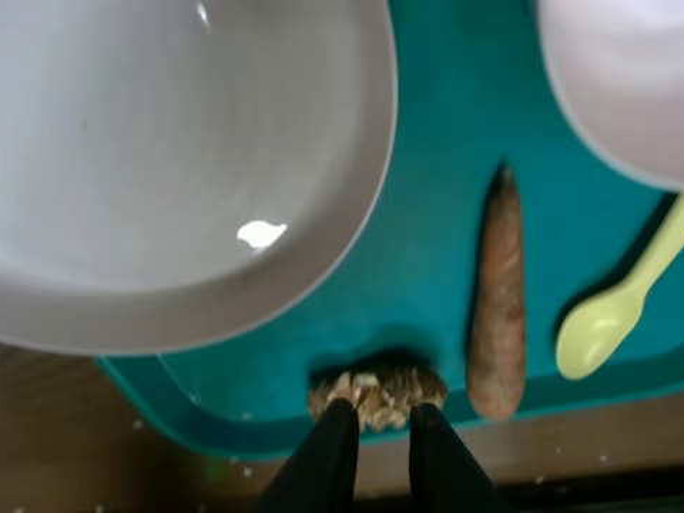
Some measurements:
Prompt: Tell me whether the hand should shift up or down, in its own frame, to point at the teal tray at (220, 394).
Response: For pointing at the teal tray at (220, 394), the required vertical shift in the gripper frame is down.

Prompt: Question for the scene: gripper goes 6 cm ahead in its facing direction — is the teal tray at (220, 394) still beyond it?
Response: yes

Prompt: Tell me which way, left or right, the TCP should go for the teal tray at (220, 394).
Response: Relative to my fingers, the teal tray at (220, 394) is on my left.

